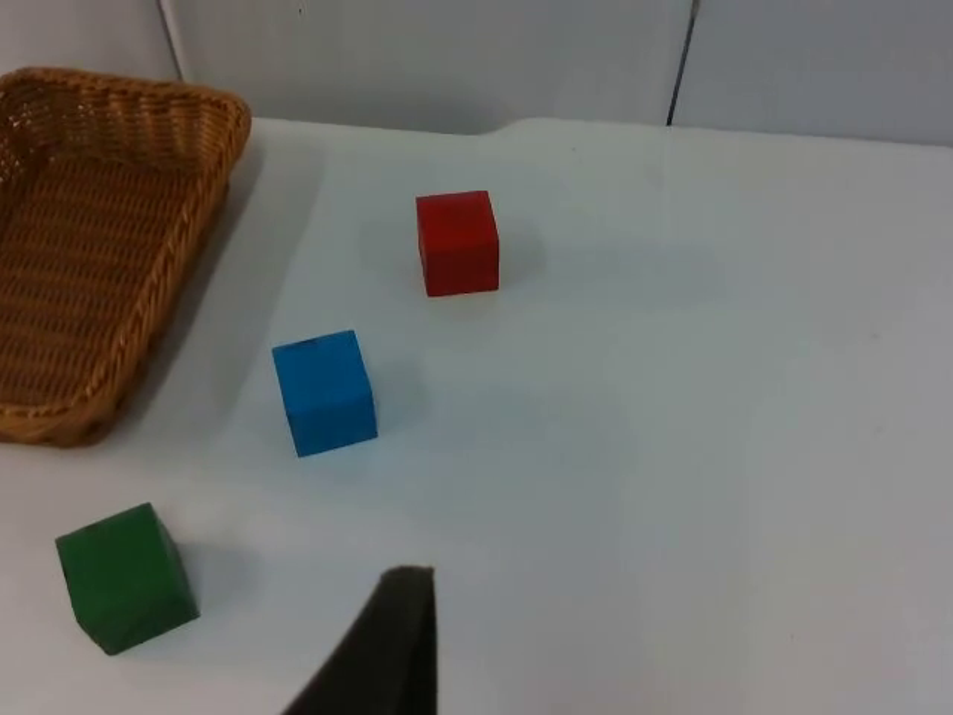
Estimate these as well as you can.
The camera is 47 cm above the table.
